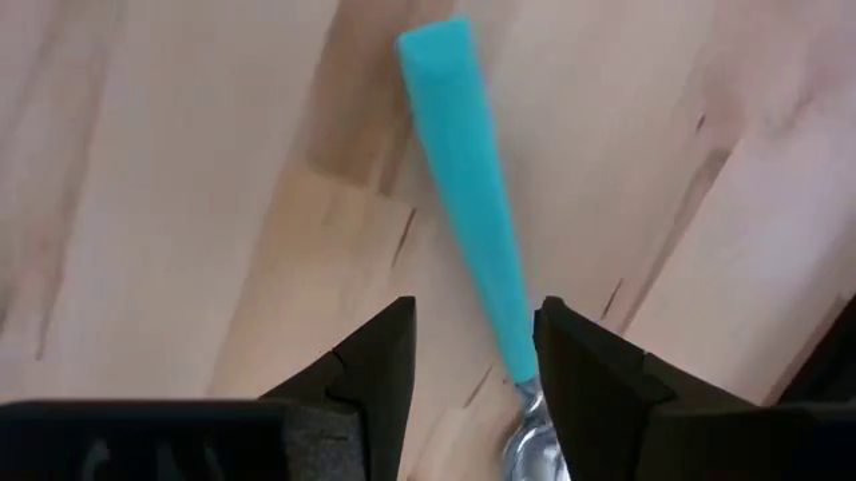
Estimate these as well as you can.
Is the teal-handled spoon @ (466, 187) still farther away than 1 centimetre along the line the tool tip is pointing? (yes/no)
Yes.
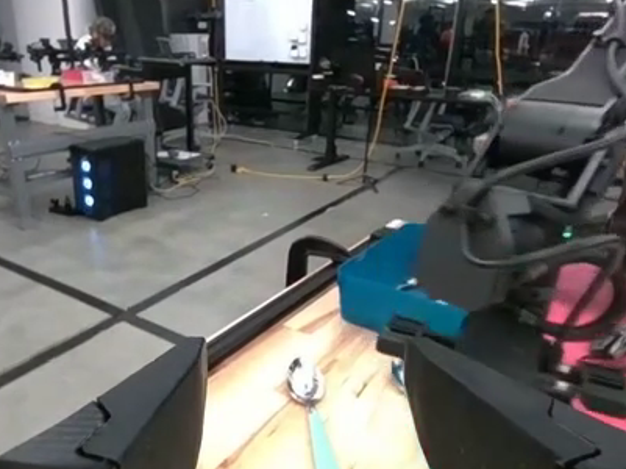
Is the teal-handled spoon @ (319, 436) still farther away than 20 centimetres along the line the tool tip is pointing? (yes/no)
Yes.
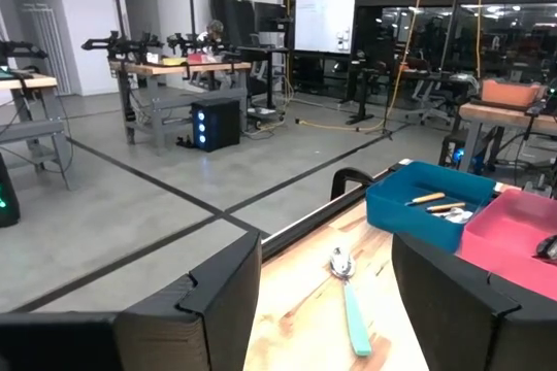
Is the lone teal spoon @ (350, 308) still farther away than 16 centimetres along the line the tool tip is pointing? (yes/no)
Yes.
